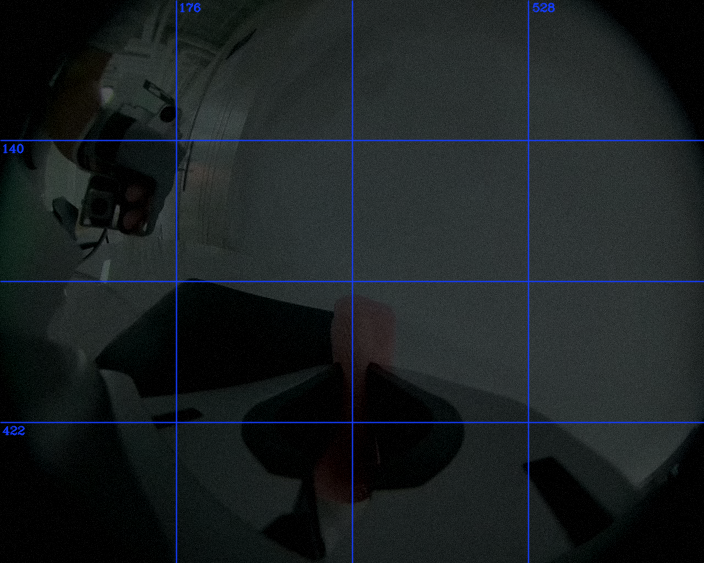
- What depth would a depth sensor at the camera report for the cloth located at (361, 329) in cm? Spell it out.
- twelve centimetres
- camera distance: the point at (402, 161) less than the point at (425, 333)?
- yes
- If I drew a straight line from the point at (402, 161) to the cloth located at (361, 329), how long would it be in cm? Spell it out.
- twenty-three centimetres
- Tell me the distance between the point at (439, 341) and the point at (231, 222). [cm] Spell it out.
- fifty-nine centimetres
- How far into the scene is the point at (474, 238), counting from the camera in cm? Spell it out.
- nineteen centimetres
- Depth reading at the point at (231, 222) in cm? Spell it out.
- forty-one centimetres
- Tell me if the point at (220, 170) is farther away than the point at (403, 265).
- yes
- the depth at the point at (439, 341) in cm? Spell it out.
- twenty-four centimetres
